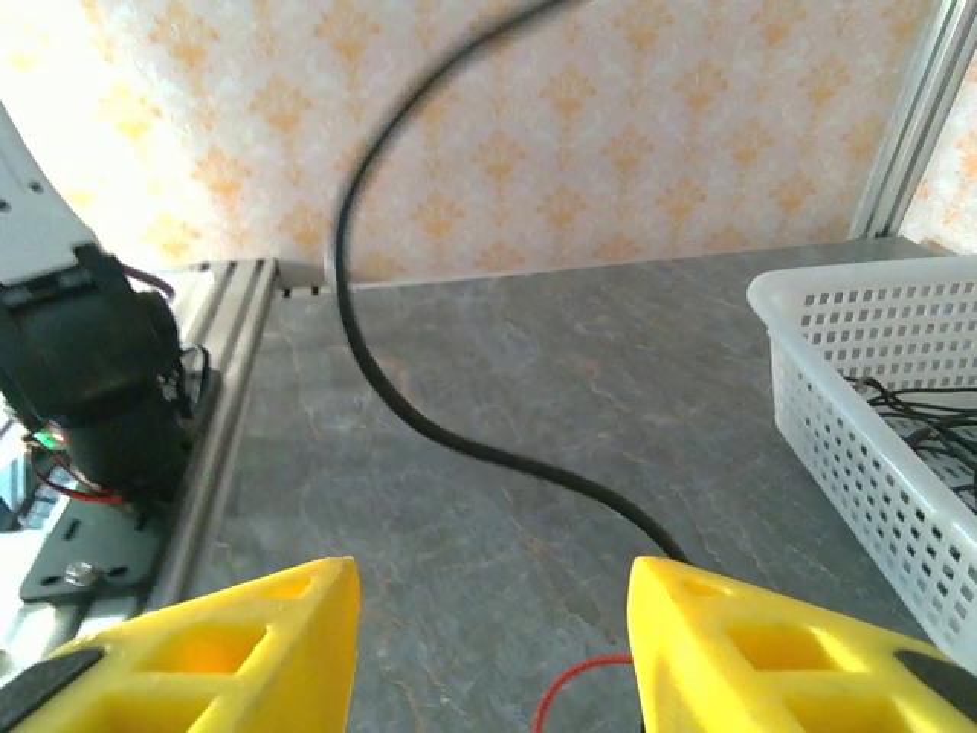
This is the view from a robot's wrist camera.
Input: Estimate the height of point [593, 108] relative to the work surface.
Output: 137 mm
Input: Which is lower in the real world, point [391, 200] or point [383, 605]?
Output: point [383, 605]
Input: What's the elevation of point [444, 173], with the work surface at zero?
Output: 80 mm
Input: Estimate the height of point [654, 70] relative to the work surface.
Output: 172 mm
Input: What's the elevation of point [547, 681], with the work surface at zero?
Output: 0 mm
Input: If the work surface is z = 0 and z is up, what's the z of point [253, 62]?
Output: 196 mm
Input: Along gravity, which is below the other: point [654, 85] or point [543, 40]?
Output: point [654, 85]
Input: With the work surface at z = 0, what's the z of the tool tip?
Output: 206 mm
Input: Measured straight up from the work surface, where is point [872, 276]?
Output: 101 mm
